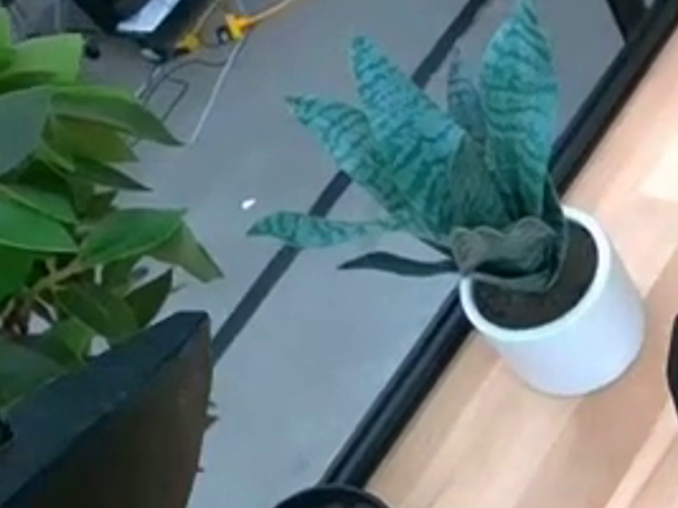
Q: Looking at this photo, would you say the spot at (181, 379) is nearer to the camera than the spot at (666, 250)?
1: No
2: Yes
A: 2
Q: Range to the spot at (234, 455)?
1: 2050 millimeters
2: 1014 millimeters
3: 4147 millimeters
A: 1
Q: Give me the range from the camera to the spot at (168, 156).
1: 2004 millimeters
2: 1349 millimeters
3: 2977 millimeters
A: 3
